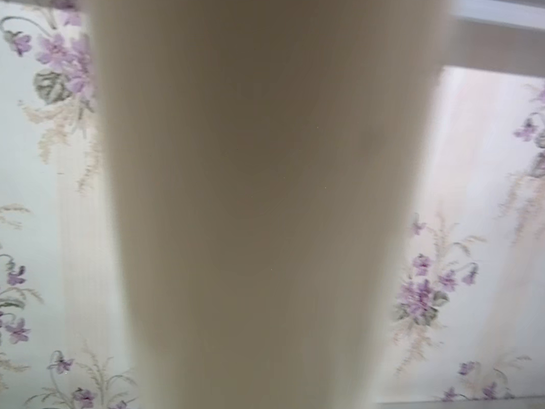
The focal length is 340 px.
What's the range from the camera to the point at [18, 306]?
28.7 centimeters
Compared with the point at [464, 395], is the point at [437, 167] farther from the camera? (Y/N)
N
Is the point at [41, 67] further back in the scene than the point at [226, 397]? (Y/N)
Y
Which is at less depth: the point at [56, 137] or the point at [544, 222]?
the point at [56, 137]
What's the distance between the point at [226, 397] and the point at [464, 395]?
48.1 centimeters
